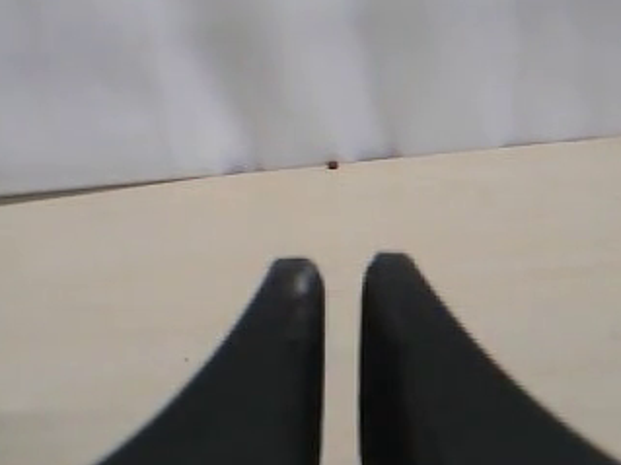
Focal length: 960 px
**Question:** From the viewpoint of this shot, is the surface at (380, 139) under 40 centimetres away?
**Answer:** no

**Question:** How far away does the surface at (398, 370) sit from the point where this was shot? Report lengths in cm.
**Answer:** It's roughly 9.0 centimetres from the lens.

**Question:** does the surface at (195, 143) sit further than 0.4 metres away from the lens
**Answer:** yes

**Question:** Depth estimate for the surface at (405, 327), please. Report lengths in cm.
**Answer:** 9.7 centimetres, roughly.

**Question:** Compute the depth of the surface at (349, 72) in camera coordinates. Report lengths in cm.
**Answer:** 70.0 centimetres from the camera.

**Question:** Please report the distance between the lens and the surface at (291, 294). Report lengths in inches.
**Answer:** Estimated at 4.1 inches.

